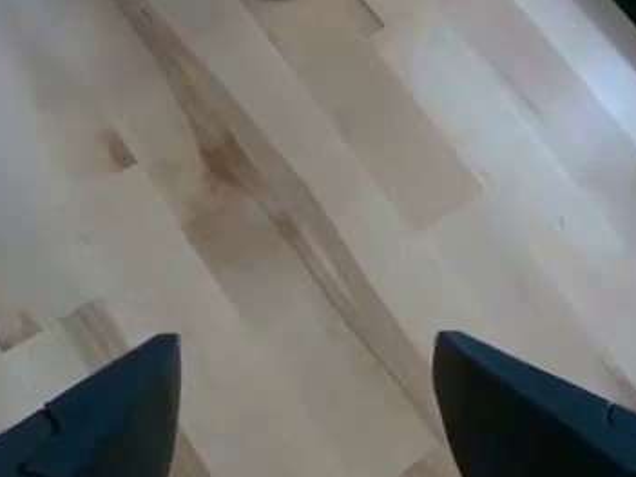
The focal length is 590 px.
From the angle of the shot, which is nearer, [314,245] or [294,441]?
[294,441]

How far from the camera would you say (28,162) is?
24.8cm

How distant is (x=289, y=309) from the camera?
0.25 metres

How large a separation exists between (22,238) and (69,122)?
5.7 centimetres

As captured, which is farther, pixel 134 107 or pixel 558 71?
pixel 558 71

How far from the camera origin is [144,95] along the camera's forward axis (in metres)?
0.27

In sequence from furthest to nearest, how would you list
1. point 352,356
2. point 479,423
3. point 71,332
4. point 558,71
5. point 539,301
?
point 558,71 → point 539,301 → point 352,356 → point 71,332 → point 479,423

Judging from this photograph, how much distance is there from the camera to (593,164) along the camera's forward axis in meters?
0.31

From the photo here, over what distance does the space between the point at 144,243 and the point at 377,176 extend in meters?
0.11

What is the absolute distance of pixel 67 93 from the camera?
0.26 meters

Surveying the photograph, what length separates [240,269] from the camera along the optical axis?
0.25 metres

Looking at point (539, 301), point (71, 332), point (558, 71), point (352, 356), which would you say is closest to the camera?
point (71, 332)

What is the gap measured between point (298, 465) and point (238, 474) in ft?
0.08

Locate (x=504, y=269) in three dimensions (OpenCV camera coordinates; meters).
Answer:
(0.084, 0.014, 0.278)

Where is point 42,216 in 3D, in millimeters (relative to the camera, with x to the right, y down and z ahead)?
(-117, -9, 242)

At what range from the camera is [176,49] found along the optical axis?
28.0 centimetres

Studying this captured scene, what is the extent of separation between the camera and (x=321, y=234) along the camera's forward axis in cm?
26.5

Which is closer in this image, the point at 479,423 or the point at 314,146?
the point at 479,423

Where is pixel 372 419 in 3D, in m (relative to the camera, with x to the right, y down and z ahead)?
(0.022, 0.075, 0.243)

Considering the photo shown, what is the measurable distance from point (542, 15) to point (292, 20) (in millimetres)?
137

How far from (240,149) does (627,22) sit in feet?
0.76

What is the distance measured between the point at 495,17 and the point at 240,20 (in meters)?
0.14

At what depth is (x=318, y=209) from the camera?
269 millimetres
